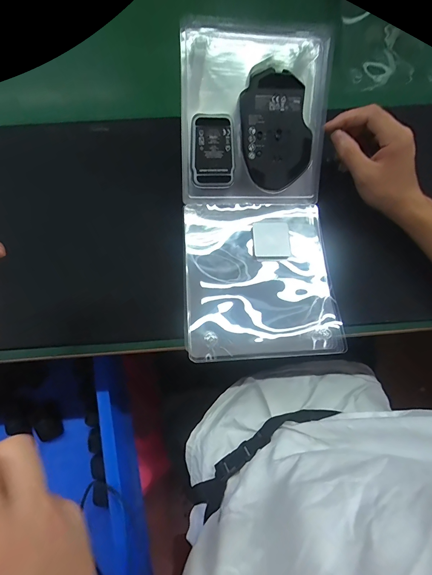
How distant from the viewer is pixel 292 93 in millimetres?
317

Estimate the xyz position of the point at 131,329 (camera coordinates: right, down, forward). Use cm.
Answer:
(-10.7, 5.3, 38.7)

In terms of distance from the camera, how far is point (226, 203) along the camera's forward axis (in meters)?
0.344

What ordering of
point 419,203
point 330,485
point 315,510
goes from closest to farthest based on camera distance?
point 315,510, point 330,485, point 419,203

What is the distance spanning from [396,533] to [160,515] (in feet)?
2.496

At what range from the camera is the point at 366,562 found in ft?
0.609

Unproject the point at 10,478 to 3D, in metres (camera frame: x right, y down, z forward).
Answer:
(-0.114, 0.106, 0.170)

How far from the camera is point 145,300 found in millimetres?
387

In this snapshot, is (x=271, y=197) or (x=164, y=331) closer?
(x=271, y=197)

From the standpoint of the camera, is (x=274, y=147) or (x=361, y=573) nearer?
(x=361, y=573)

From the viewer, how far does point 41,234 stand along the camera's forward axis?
0.378 meters

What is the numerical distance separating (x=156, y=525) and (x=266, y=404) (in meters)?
0.565

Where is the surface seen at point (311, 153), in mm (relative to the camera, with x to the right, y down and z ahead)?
(106, -149, 339)

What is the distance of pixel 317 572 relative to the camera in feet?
0.619

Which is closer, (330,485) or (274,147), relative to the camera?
(330,485)

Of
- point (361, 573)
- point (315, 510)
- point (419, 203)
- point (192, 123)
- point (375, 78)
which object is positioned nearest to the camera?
point (361, 573)

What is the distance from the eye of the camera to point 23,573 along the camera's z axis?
14.2 centimetres

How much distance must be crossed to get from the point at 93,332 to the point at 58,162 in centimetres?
22.7

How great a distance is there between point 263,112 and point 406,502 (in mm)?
364

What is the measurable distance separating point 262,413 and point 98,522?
352 mm

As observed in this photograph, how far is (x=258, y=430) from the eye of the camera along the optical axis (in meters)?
0.439

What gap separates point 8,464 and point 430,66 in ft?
2.458

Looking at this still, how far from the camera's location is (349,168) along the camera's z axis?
1.133 feet
